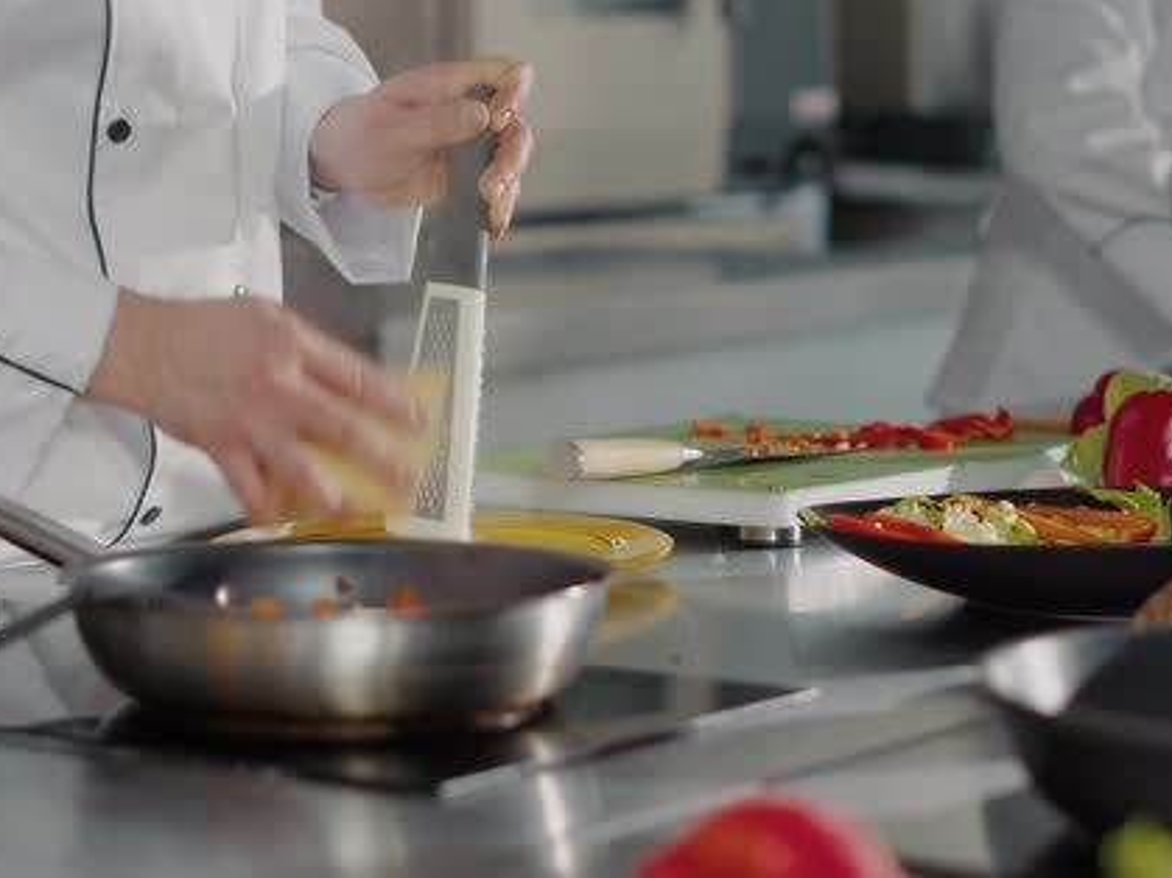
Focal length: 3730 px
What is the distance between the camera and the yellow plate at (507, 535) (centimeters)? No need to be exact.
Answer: Close to 227 cm.
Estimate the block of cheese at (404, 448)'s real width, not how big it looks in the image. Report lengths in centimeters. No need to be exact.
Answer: roughly 6 cm
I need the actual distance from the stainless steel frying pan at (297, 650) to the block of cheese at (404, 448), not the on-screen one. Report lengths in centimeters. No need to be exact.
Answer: Approximately 35 cm.
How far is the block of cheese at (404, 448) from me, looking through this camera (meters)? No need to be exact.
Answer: It's roughly 2.01 m from the lens.
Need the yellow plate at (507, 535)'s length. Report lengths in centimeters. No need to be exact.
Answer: Estimated 27 cm.
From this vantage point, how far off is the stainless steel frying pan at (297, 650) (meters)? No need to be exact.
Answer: It's 1.68 m away.
